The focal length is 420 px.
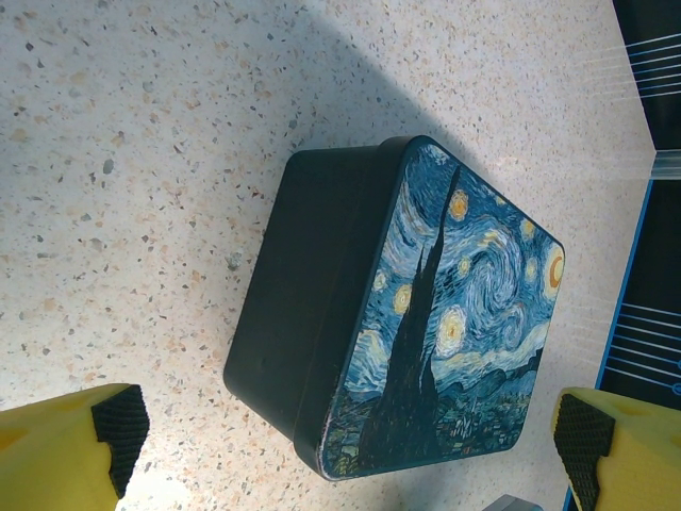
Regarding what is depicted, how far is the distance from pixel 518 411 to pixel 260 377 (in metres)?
0.164

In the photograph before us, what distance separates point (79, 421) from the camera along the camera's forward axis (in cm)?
7.3

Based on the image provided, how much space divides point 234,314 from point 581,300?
49.5cm

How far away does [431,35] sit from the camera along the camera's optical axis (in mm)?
259

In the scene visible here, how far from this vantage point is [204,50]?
167 millimetres

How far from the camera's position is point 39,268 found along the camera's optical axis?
14.0cm

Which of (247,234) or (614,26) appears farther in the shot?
(614,26)

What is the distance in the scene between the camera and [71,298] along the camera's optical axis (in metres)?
0.147

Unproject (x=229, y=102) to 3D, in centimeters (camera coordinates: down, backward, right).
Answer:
(-6.5, -17.7, -4.8)

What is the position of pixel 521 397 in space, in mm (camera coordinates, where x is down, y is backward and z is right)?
(85, -245, 108)

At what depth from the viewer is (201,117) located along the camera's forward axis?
6.68 inches

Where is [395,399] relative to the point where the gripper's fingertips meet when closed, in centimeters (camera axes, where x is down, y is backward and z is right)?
(2.2, -6.8, 2.0)

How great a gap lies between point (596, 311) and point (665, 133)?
34.5 cm

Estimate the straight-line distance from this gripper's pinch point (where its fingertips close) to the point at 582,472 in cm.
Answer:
5.0

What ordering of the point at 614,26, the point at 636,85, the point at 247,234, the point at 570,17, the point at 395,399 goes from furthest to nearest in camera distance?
the point at 636,85, the point at 614,26, the point at 570,17, the point at 247,234, the point at 395,399

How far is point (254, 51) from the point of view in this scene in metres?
0.181

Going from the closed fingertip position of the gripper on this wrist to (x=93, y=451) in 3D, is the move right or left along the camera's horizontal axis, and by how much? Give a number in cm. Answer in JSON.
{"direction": "left", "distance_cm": 4.8}

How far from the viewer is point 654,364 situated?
2.144ft

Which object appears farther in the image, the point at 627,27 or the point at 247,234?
the point at 627,27

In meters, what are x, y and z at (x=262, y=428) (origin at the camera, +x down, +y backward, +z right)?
(0.089, -0.213, -0.040)

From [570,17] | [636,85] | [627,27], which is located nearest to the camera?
[570,17]

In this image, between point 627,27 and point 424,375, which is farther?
point 627,27

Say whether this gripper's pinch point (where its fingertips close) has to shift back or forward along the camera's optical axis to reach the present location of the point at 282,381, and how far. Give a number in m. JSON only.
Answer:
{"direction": "forward", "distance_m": 0.067}

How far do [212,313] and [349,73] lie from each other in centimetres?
14.1

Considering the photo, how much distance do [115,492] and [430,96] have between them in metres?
0.259

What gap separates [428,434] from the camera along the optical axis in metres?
0.180

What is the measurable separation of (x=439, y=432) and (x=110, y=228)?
16.2cm
